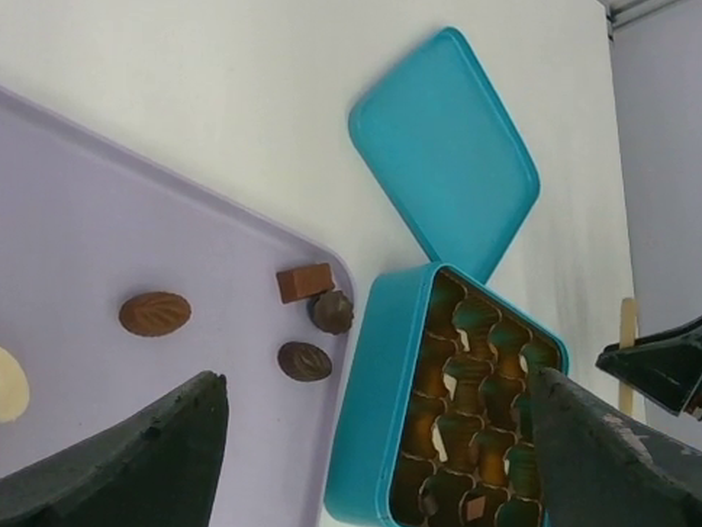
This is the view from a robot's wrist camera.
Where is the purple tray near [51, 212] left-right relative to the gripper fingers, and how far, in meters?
left by 0.166
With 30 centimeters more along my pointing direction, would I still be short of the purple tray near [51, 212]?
No.
